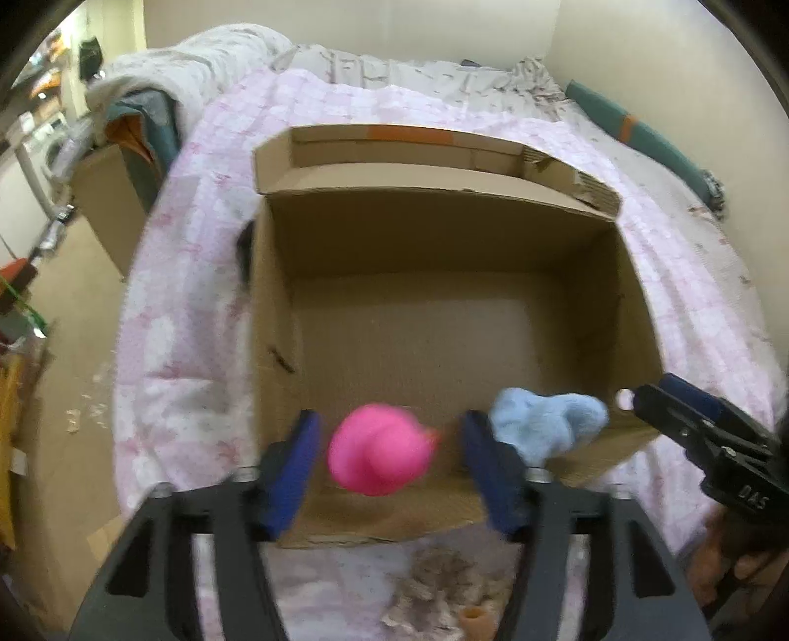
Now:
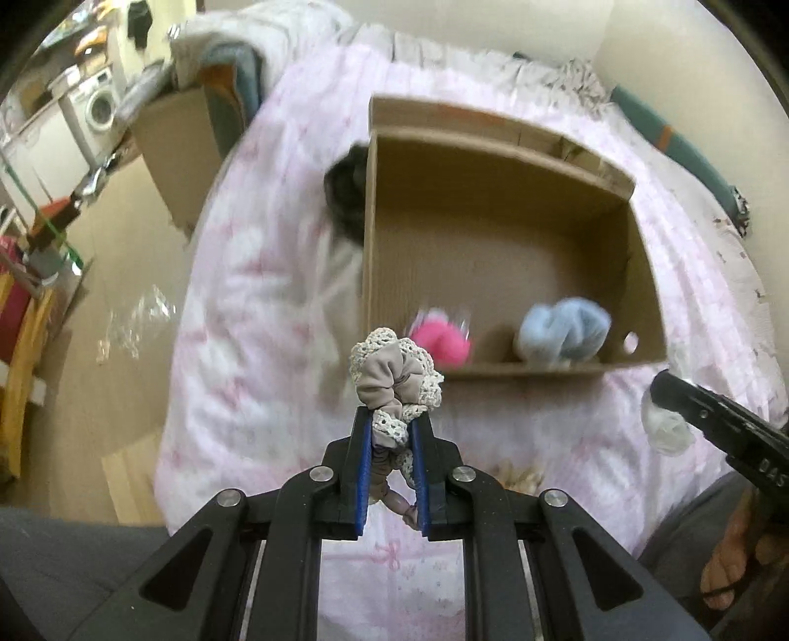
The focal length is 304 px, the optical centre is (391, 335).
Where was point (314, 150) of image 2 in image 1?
[234, 205]
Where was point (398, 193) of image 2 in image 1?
[318, 259]
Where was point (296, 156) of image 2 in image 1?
[212, 217]
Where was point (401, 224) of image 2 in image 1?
[329, 296]
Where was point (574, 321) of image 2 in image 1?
[561, 426]
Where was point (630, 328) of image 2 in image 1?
[624, 381]
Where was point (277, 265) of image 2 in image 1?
[192, 365]
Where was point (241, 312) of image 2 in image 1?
[162, 426]
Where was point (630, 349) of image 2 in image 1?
[624, 406]
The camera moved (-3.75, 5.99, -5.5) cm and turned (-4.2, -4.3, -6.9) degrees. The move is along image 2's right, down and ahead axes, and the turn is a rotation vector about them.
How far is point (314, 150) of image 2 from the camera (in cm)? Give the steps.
Same point in image 1: (234, 205)
Lens distortion: too large to triangulate
Depth ≈ 37.1 cm
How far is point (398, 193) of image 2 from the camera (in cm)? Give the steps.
Same point in image 1: (318, 259)
Lens distortion: too large to triangulate
Depth ≈ 27.3 cm
